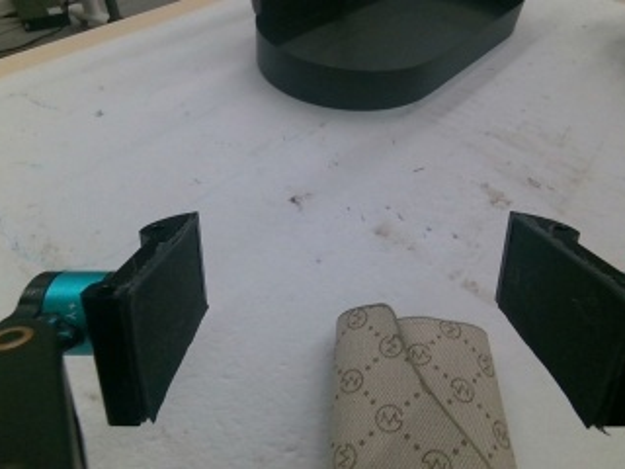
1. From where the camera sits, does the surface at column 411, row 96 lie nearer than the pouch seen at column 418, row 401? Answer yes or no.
no
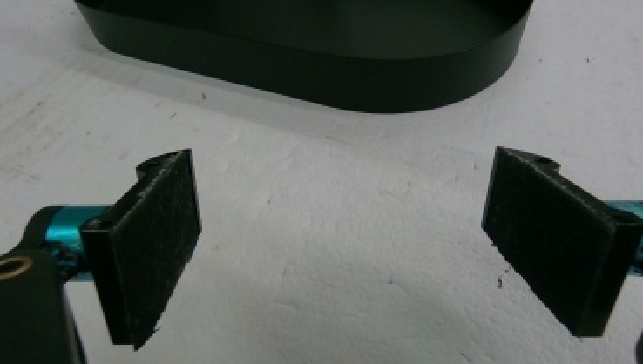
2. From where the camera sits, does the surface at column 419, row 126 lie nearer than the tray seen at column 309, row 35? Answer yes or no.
yes
